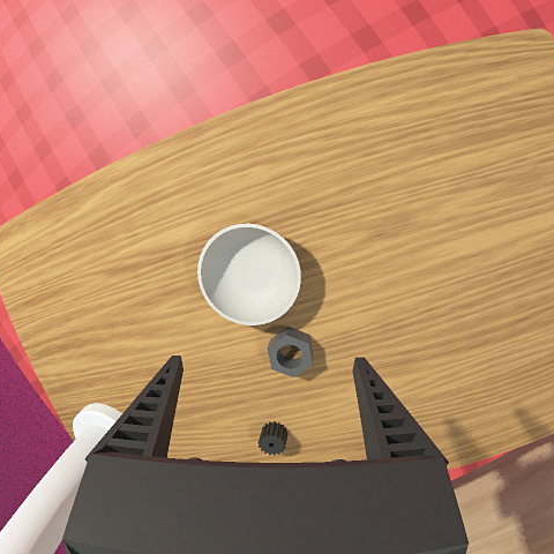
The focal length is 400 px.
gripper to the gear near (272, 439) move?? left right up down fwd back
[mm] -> right: 7 mm, then down: 235 mm, then forward: 130 mm
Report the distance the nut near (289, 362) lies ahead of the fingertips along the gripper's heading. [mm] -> ~165 mm
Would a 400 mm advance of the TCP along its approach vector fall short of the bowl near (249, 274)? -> no
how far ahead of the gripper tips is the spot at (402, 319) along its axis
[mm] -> ~172 mm
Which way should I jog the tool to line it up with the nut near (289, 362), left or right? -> right
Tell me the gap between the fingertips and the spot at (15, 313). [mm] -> ~419 mm
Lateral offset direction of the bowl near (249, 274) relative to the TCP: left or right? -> left
